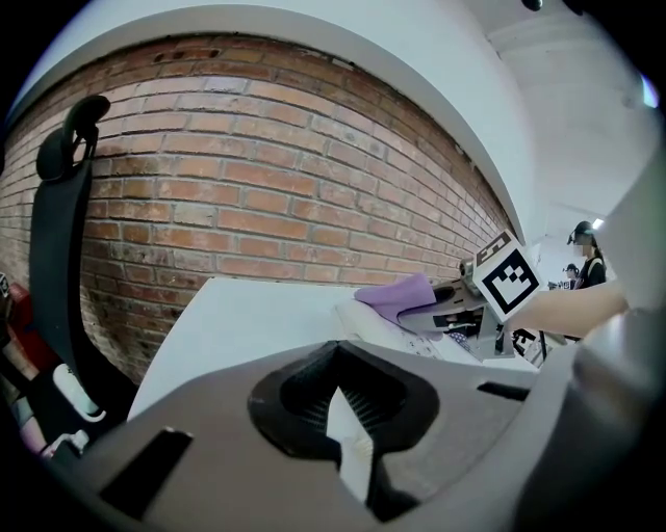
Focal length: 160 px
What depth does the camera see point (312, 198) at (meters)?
0.399 m
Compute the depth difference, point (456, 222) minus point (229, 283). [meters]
0.299 m
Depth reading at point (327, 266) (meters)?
0.480 m
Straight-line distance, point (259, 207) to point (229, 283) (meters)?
0.210 m
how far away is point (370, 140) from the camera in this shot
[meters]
0.394 m
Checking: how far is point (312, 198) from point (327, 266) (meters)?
0.202 m
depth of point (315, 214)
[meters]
0.415 m
